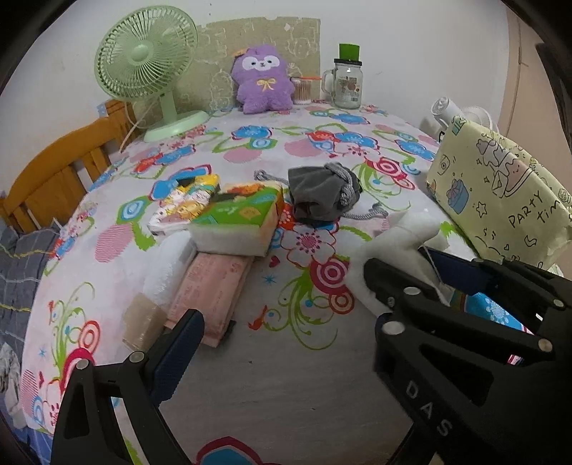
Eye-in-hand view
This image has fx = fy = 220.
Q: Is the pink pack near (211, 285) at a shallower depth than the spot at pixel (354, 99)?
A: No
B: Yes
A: B: Yes
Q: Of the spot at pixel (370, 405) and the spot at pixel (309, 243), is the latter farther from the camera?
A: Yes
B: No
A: A: Yes
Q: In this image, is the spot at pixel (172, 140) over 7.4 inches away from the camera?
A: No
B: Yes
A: B: Yes
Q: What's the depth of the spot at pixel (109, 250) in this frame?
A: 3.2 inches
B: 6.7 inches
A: B: 6.7 inches
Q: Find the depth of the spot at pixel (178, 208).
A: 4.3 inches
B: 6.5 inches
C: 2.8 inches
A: B: 6.5 inches
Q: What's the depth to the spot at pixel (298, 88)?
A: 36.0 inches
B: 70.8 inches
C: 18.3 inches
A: C: 18.3 inches
